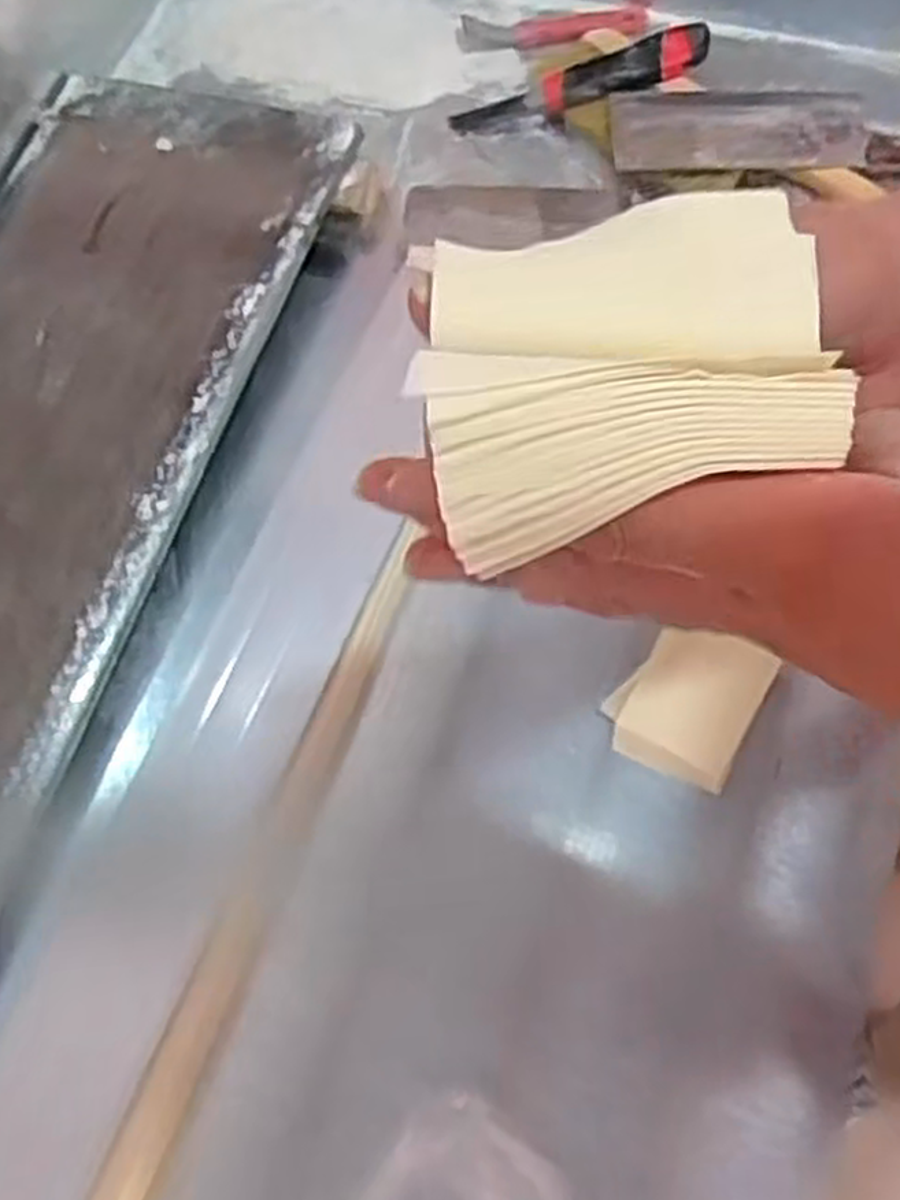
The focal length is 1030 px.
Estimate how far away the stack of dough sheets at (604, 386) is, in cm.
23.4
